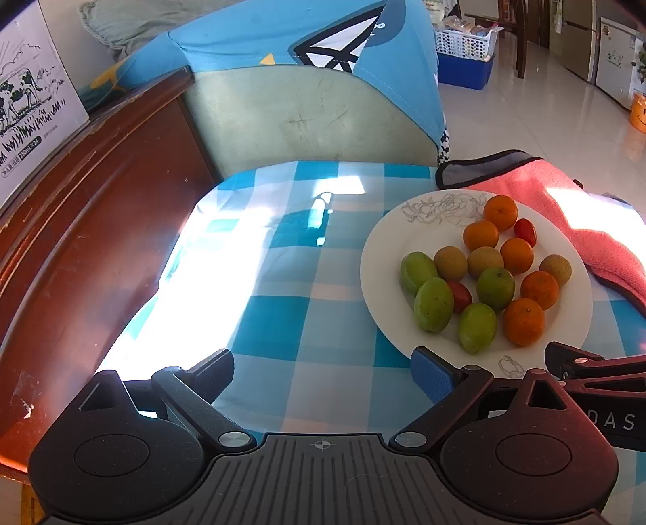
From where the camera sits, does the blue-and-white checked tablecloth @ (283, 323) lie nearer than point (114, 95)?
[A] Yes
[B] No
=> A
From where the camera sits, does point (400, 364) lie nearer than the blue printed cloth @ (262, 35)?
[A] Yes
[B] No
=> A
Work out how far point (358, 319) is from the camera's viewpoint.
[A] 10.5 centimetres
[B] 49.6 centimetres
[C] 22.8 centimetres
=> C
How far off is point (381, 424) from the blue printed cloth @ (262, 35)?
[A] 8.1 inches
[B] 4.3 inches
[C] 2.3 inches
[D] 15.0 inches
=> D
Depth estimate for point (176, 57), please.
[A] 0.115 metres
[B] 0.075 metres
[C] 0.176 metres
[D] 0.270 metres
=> D
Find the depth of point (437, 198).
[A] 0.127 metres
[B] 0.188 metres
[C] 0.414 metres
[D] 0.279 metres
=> D
